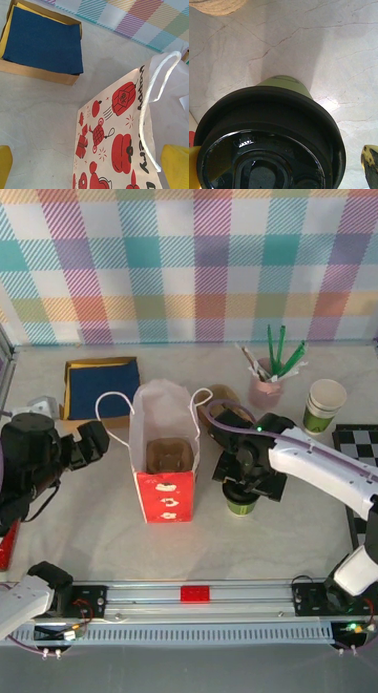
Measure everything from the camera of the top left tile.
Give me the range from the camera to the bag located at (118, 137). Answer: 242 mm
How far should the hand move laterally to line up with the bag located at (118, 137)? Answer: Right by 53 mm
